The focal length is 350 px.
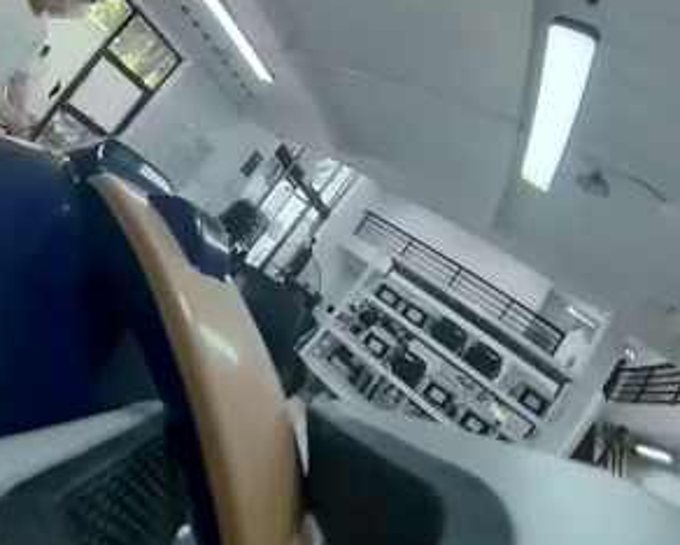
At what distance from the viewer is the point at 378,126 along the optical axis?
330.1cm

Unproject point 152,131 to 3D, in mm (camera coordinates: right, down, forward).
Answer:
(-2353, -1802, 3840)

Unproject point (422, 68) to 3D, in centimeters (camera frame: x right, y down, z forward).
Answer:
(61.7, -136.7, 221.5)

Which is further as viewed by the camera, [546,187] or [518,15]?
[546,187]

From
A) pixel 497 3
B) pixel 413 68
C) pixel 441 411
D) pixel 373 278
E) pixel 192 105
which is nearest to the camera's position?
pixel 497 3

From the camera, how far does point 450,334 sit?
9.613ft

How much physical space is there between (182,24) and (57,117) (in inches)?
76.53

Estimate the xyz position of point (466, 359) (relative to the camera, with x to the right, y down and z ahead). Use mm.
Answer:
(1016, 695, 2832)

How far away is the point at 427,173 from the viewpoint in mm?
3531

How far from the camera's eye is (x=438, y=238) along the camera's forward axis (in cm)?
826.5

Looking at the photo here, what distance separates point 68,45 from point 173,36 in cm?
126.8

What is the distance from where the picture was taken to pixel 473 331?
9.573 ft

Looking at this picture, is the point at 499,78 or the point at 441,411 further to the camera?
the point at 441,411

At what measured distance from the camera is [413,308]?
10.129 ft

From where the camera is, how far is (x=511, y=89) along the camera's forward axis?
6.314 ft

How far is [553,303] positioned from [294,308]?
27.825 ft

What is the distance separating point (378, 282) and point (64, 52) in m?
4.31

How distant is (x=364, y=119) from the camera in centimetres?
332.8

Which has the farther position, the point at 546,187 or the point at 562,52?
the point at 546,187

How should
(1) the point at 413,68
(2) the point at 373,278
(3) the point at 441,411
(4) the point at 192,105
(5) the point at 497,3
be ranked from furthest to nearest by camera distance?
(4) the point at 192,105, (2) the point at 373,278, (3) the point at 441,411, (1) the point at 413,68, (5) the point at 497,3

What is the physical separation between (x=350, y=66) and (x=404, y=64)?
22.29 inches

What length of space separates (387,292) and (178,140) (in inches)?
131.50

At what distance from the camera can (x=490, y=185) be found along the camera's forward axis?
299.9cm
